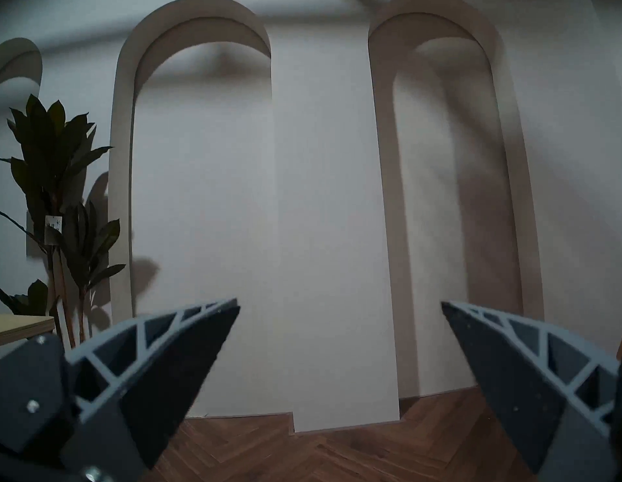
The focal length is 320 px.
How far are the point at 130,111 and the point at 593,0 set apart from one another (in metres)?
3.411

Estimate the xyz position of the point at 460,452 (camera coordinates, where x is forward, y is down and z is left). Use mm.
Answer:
(1097, 817, -554)

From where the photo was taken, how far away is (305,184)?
4.782 feet

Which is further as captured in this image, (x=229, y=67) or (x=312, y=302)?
(x=229, y=67)

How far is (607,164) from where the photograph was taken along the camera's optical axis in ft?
4.806

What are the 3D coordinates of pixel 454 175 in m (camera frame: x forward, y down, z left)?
(1.648, -0.353, -0.789)

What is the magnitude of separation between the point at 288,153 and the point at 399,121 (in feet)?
2.220

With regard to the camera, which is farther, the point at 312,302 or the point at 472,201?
the point at 472,201

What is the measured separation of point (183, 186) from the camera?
164.5cm

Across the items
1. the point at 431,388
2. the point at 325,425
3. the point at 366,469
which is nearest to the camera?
the point at 366,469

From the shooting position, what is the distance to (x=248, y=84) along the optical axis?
165.7 cm

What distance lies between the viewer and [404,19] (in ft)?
5.526

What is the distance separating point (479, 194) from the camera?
1642 millimetres

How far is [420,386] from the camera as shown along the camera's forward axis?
160.6 cm

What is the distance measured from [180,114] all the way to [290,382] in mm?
1468

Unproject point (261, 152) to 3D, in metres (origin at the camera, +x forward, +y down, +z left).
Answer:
(1.645, -0.461, 0.265)

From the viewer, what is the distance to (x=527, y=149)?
146.3 cm

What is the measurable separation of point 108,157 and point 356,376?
1542mm

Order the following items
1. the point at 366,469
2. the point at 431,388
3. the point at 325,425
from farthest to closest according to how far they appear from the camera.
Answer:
the point at 431,388, the point at 325,425, the point at 366,469

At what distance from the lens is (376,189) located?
57.36 inches

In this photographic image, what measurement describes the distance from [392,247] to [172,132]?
1.319m

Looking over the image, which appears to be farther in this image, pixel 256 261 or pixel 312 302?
pixel 256 261

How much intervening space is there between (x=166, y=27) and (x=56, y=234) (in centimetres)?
127.3
